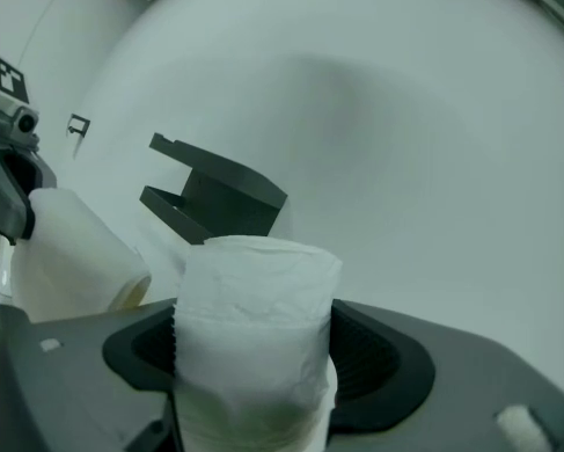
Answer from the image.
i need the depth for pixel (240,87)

Depth: 23.9 cm.

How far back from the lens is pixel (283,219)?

21.4 cm.

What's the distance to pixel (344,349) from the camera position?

I'd estimate 8.0 cm.

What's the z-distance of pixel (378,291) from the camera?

It's 18.2 cm away.

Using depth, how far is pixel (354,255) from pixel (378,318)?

12.6 cm or so.

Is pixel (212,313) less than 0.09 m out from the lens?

Yes

